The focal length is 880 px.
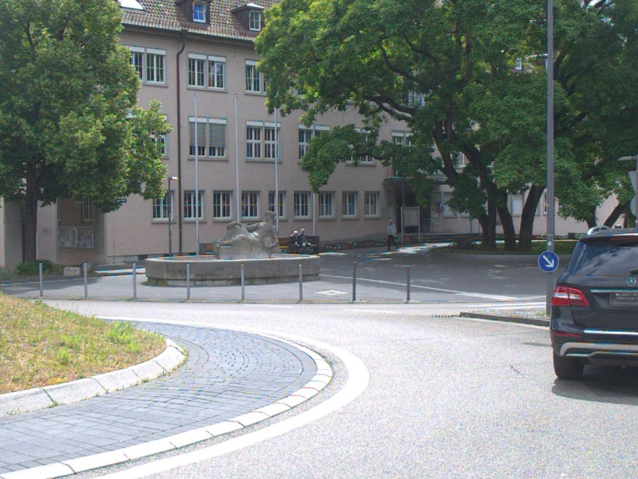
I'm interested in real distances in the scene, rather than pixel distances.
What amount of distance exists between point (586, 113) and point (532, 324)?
20076 millimetres

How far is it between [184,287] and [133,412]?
1948 cm

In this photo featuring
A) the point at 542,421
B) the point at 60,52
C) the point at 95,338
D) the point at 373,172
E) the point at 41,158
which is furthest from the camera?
the point at 373,172

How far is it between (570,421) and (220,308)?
14963 mm

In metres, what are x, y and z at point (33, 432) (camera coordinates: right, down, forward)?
(-2.35, 1.51, 7.15)

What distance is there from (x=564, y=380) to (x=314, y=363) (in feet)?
10.4

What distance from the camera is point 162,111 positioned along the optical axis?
46.1 metres

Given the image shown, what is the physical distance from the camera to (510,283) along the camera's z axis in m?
29.4

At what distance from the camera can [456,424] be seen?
790cm

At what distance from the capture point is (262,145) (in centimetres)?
5053

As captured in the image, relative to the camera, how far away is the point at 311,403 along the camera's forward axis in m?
8.87

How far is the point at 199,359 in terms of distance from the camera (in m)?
11.9

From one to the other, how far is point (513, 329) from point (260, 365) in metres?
6.75

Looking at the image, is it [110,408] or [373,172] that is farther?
[373,172]

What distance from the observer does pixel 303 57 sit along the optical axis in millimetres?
41225

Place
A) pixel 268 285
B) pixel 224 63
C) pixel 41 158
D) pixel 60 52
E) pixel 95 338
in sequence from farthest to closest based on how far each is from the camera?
1. pixel 224 63
2. pixel 41 158
3. pixel 60 52
4. pixel 268 285
5. pixel 95 338

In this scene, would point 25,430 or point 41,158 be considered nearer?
point 25,430

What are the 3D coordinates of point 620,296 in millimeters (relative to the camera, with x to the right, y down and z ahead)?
(3191, 573, 9461)

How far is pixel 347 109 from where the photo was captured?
45.3 metres

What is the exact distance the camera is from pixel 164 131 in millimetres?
37677

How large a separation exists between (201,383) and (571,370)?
14.0 ft

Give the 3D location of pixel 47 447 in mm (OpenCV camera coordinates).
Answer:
(-2093, 1529, 6706)

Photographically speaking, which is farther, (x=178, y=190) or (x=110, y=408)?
(x=178, y=190)
